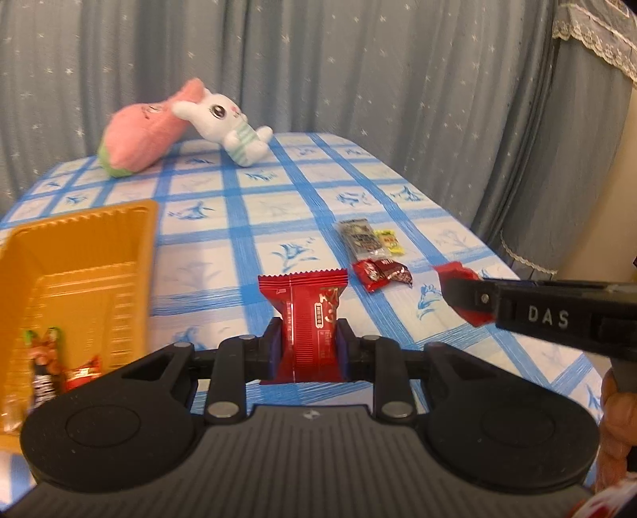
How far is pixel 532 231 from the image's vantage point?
101.2cm

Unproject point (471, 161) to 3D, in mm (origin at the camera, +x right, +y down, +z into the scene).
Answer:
(642, -364, 1024)

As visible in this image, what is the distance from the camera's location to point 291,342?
5.46 inches

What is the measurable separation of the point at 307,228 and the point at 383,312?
15.9 cm

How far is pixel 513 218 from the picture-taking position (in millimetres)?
1150

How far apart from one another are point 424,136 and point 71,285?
1.139m

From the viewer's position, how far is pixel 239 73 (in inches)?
25.39

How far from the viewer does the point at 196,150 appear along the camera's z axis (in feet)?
2.049

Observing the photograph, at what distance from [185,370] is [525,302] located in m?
0.134

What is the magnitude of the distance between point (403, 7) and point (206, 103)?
66.1 cm

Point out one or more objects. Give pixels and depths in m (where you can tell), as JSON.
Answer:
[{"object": "dark red packet", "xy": [379, 276], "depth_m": 0.306}, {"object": "orange tray", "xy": [131, 247], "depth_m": 0.300}, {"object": "small yellow candy", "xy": [390, 243], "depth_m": 0.366}, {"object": "long red snack packet", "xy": [305, 315], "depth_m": 0.149}, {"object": "clear grey packet", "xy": [358, 239]}, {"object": "pink plush", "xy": [139, 140], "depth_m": 0.434}]

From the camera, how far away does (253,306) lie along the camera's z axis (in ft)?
0.919

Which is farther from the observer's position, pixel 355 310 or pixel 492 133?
pixel 492 133

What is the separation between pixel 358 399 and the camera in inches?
8.29

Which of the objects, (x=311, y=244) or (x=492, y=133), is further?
(x=492, y=133)

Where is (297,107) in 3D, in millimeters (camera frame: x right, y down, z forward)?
(-38, -406, 765)

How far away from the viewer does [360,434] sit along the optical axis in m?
0.053

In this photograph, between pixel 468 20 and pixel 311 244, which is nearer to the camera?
pixel 311 244
